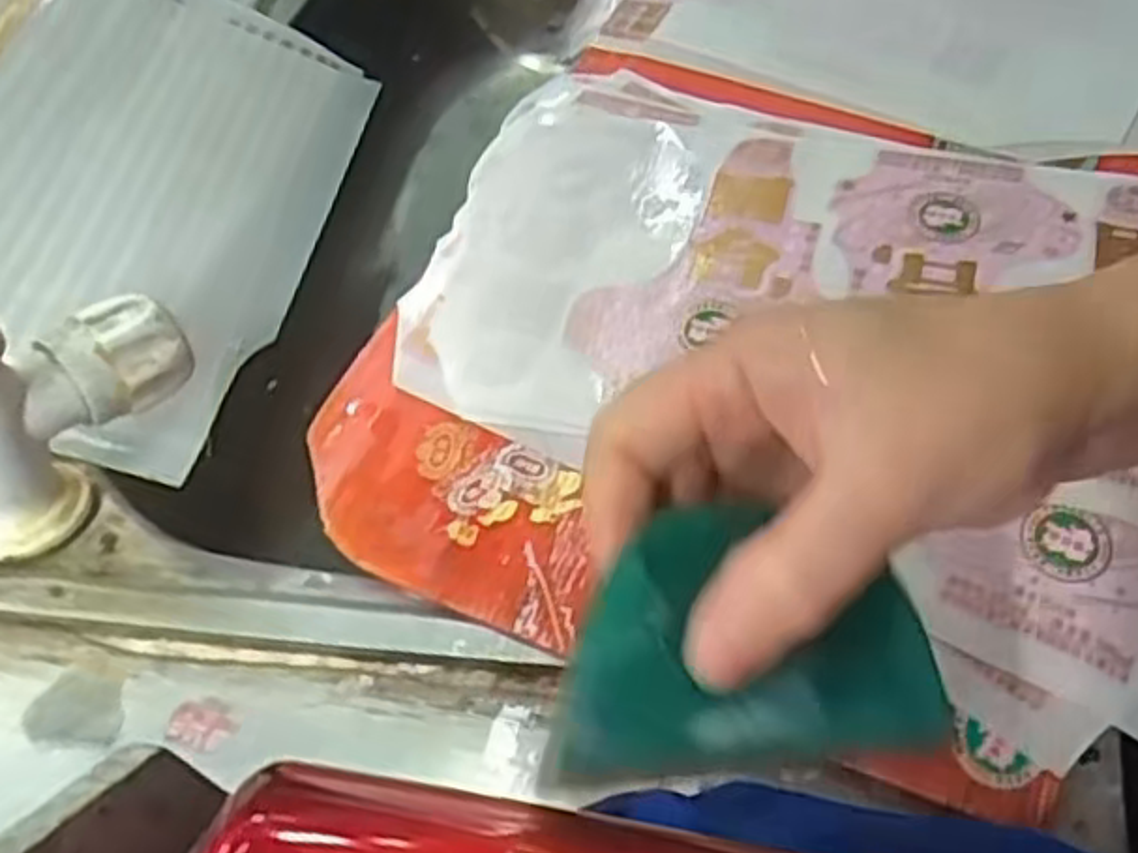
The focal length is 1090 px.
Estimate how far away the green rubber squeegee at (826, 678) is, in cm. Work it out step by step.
Opposite edges: (548, 750), (952, 707)
Real size ≈ 9.2 cm
Apparent size = √((952 − 548)² + (750 − 707)²) = 406 px
Distance from the camera = focal length × real size ÷ apparent size = 1090 × 9.2 ÷ 406 = 24.7 cm
